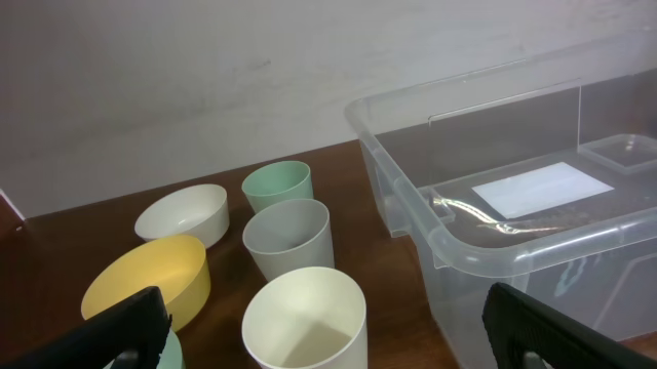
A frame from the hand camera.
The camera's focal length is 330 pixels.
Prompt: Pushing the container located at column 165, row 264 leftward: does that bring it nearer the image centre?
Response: No.

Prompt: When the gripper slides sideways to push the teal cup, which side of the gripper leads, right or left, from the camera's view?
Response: Left.

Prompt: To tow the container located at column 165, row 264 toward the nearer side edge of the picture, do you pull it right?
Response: No.

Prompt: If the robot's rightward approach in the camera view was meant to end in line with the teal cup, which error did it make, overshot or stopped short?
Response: Overshot.

